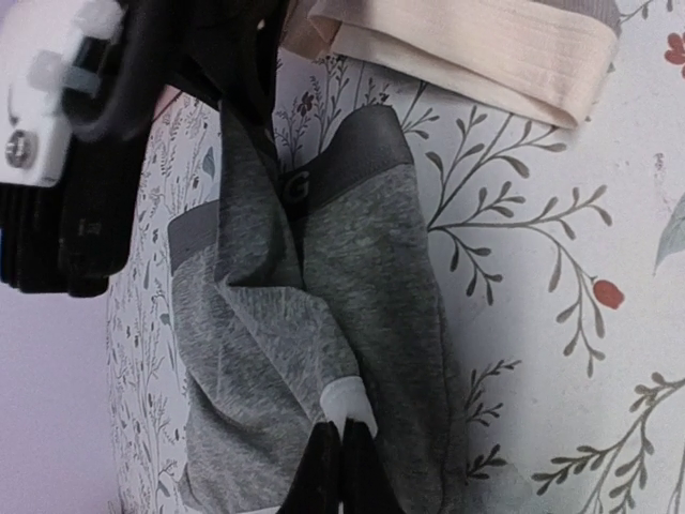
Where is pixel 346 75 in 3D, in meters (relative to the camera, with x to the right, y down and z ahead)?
(0.003, -0.092, 0.175)

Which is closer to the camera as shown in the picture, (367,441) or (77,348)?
(367,441)

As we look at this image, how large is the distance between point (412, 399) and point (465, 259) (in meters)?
0.052

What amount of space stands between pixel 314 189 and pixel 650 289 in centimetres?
14.0

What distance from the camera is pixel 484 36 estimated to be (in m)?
0.110

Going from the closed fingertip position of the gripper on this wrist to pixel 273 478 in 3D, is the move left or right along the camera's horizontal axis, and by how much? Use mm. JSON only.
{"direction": "left", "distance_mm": 31}

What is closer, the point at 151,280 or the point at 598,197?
the point at 598,197

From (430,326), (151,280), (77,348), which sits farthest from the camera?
(77,348)

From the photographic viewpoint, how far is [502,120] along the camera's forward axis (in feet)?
0.382

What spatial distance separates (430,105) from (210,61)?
87 mm

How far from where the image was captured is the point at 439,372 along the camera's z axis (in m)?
0.117

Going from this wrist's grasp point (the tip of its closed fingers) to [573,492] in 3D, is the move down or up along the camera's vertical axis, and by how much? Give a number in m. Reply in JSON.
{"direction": "down", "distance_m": 0.024}

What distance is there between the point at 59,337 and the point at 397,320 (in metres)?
0.541

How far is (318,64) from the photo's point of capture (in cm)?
19.3

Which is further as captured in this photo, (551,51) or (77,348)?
(77,348)

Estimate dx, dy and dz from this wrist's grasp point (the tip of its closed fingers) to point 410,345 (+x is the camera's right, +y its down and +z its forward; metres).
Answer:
(0.024, -0.019, 0.030)

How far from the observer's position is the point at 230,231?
0.456ft

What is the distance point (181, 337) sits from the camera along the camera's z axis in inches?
7.42

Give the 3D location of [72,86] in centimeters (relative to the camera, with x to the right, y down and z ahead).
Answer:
(-4.6, -2.8, 4.6)

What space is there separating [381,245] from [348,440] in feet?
0.246

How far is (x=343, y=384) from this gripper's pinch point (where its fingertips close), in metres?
0.021

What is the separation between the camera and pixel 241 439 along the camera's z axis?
157 mm

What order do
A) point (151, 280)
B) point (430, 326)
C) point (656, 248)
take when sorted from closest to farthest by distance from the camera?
point (656, 248)
point (430, 326)
point (151, 280)

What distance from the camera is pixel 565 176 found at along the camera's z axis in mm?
100

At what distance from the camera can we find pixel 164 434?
29.4cm

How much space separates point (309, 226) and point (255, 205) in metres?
0.030

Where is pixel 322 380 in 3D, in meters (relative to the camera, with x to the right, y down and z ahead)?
(-0.006, 0.044, 0.119)
